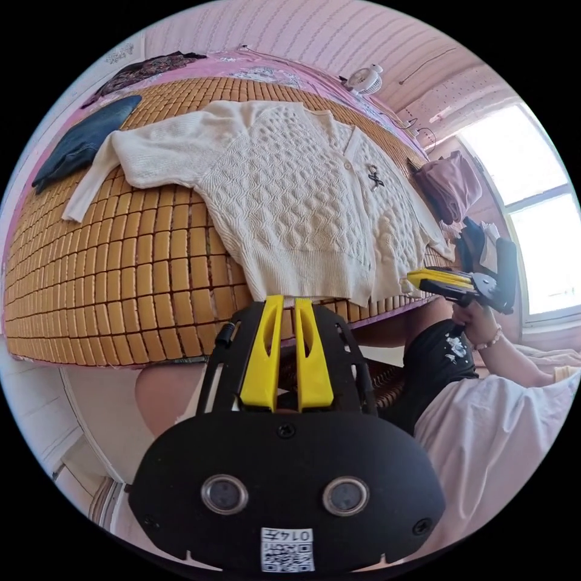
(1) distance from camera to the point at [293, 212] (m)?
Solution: 0.245 m.
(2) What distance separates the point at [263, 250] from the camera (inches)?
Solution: 8.6 in.
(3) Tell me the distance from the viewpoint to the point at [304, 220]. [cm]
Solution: 24.9 cm.
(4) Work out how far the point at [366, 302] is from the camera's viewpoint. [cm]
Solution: 27.0 cm.
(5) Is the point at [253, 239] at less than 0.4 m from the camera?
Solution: Yes.
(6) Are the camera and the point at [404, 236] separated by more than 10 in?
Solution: Yes.
